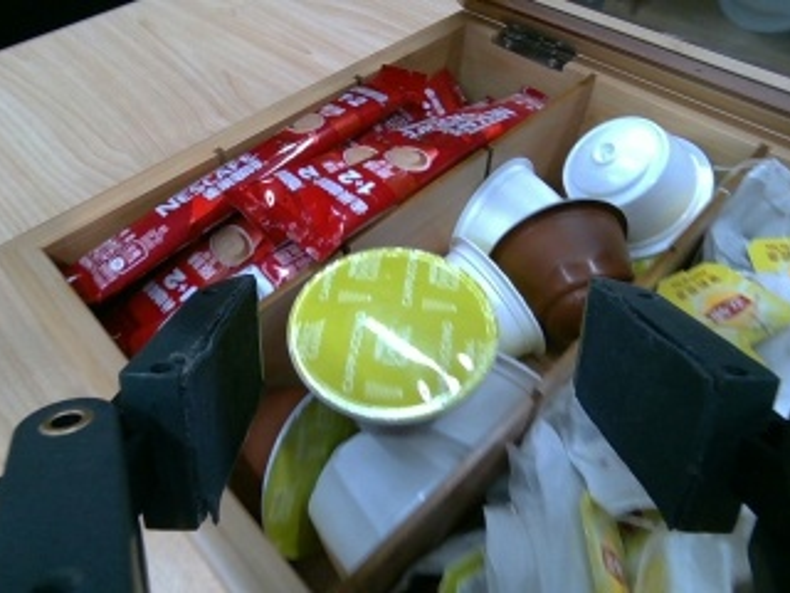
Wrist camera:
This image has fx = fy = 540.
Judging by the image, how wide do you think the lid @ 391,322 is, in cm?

About 5.2 cm

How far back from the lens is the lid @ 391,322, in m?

About 0.136 m

